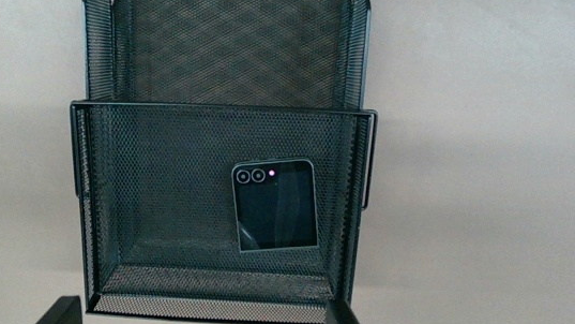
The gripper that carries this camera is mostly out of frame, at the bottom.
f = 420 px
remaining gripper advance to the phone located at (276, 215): 0.210 m
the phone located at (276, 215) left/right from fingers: Right by 0.050 m
